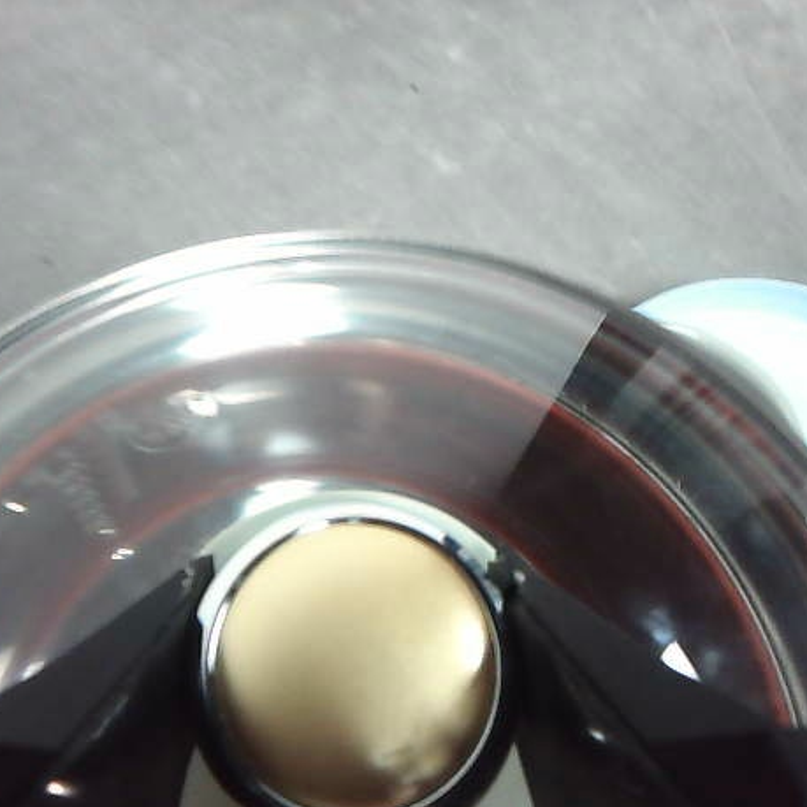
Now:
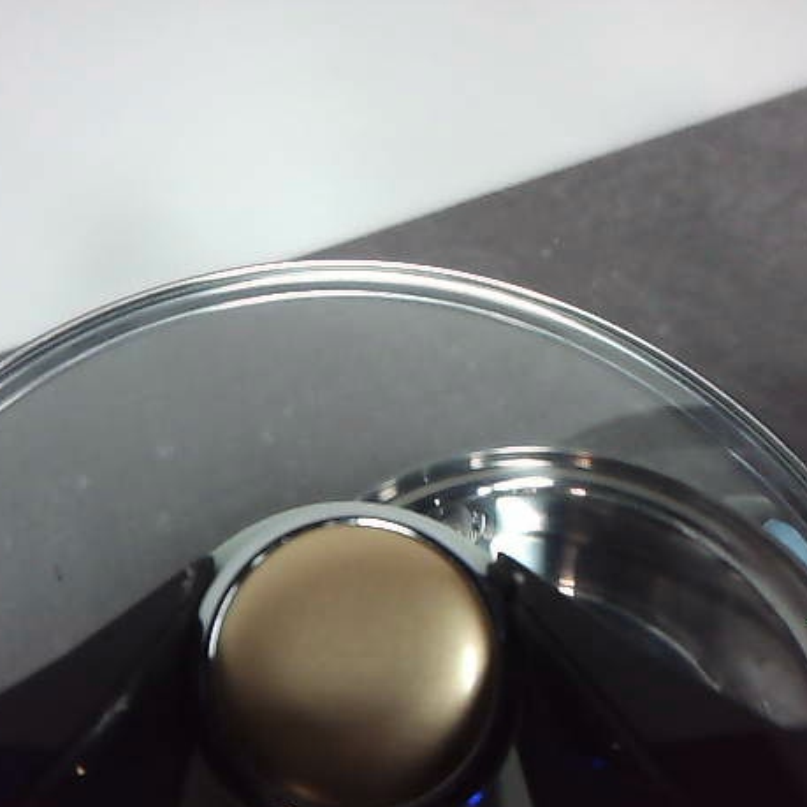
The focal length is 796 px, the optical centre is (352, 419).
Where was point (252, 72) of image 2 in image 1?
out of view
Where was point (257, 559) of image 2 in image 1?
moved
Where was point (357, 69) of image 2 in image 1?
out of view
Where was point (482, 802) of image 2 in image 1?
moved
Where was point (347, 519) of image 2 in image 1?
moved
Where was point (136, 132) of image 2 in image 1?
out of view
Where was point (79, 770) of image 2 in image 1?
on the gripper
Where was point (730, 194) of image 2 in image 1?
out of view
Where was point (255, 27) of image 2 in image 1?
out of view
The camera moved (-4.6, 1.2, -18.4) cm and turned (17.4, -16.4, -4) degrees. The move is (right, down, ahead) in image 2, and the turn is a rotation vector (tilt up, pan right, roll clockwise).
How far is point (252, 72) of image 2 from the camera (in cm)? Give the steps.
Match in image 1: out of view, so can't triangulate
Depth by eye ~ 68.4 cm
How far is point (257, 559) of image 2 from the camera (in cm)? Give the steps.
Match in image 1: it moved, so can't triangulate
Depth by eye ~ 11.2 cm
